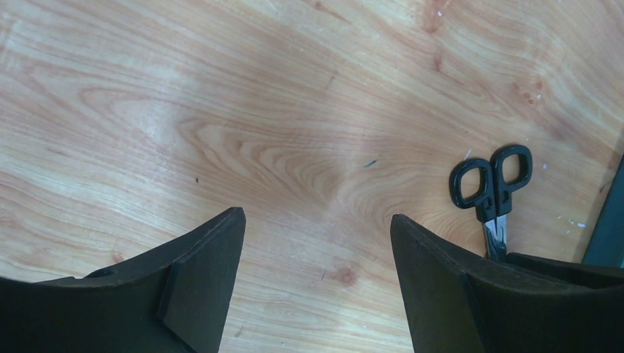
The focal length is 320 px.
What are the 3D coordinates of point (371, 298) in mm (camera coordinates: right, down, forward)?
(37, 81, 216)

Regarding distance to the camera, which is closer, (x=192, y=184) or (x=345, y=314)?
(x=192, y=184)

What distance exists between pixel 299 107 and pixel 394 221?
7.8 centimetres

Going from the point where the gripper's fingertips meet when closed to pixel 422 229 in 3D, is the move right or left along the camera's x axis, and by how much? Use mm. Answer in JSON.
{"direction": "right", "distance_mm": 40}

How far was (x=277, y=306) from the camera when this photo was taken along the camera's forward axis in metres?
0.198

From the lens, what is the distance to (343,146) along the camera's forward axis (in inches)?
7.19

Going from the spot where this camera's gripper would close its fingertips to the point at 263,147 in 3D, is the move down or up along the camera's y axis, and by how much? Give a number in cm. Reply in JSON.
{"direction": "up", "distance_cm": 3.6}

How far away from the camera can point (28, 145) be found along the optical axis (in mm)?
144

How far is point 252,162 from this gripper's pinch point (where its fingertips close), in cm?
5.0

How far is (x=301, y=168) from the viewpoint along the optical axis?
17.9 centimetres

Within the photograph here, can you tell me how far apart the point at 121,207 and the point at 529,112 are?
25.3cm

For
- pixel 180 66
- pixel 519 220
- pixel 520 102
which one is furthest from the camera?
pixel 519 220

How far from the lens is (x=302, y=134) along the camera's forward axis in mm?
175

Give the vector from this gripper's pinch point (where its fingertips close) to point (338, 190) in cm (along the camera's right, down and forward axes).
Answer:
(1.3, -1.2, 3.9)

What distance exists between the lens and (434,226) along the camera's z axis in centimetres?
21.4

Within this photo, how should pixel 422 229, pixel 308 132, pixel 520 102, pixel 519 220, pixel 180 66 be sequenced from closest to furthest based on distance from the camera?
pixel 422 229
pixel 180 66
pixel 308 132
pixel 520 102
pixel 519 220

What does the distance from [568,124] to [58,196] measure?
1.028 ft

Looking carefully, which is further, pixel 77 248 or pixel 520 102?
pixel 520 102

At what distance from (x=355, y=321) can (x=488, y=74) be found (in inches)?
7.18

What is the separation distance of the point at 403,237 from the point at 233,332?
13.1 centimetres

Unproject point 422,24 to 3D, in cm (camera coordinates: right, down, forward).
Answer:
(5.8, -8.7, 17.6)

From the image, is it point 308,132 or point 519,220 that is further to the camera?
point 519,220

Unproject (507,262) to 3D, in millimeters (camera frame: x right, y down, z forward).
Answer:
(138, 60, 229)

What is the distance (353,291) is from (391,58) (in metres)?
0.147

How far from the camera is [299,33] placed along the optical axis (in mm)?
161

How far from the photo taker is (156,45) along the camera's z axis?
14.6 centimetres

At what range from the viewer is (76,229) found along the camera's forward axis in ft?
0.518
